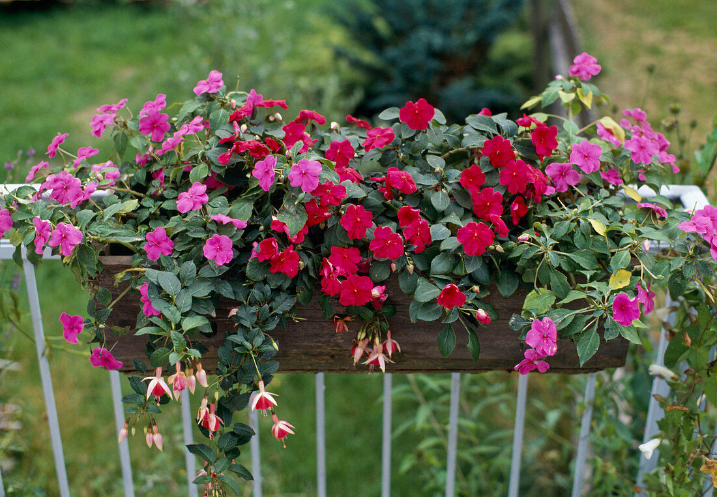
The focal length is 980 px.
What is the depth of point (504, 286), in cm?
135.5
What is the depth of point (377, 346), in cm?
137.9
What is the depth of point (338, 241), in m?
1.348
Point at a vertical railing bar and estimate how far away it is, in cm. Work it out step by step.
Location: (120, 424)
Edges: (113, 370), (130, 496)
Apparent size = √((130 − 113)² + (496 − 370)²) = 127 px
Real size ≈ 20.7 cm
Depth = focal length × real size ÷ apparent size = 980 × 20.7 ÷ 127 = 159.7 cm
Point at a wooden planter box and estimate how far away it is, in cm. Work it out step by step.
Location: (337, 346)
Edges: (112, 321), (624, 357)
Apparent size = √((624 − 112)² + (357 − 321)²) = 513 px
Real size ≈ 74.6 cm
Depth = focal length × real size ÷ apparent size = 980 × 74.6 ÷ 513 = 142.5 cm
